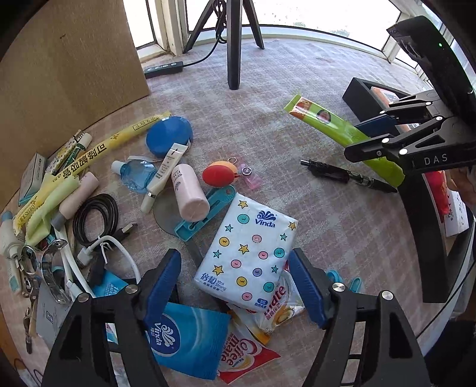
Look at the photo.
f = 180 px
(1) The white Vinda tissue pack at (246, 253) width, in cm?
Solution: about 5 centimetres
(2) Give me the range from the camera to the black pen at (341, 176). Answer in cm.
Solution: about 17 centimetres
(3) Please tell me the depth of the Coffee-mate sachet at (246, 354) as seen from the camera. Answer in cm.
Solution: about 11 centimetres
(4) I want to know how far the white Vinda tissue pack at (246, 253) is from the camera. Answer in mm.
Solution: about 116 millimetres
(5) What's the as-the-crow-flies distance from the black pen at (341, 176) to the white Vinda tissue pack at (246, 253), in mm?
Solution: about 131 millimetres
